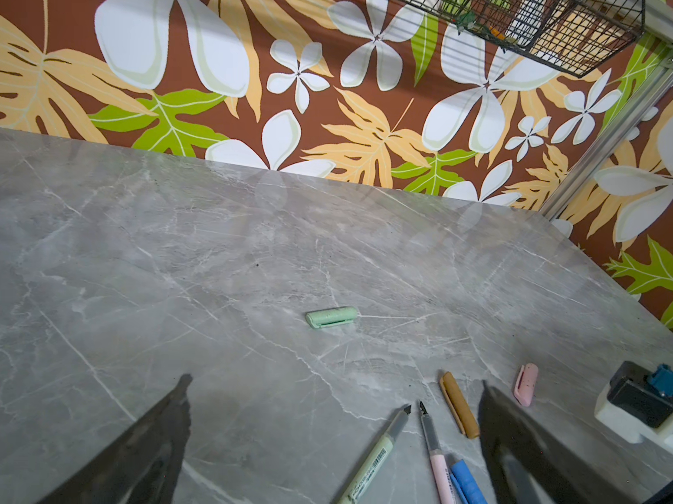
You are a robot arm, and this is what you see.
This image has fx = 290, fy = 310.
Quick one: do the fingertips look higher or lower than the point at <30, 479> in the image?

higher

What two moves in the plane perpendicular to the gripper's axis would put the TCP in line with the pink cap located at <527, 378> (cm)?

22.8 cm to the right, then 19.8 cm down

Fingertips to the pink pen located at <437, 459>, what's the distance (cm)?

21.6 cm

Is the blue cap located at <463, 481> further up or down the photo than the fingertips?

down

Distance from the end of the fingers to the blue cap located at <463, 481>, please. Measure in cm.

22.8 cm

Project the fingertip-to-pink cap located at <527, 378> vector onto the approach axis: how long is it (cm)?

17.2 cm

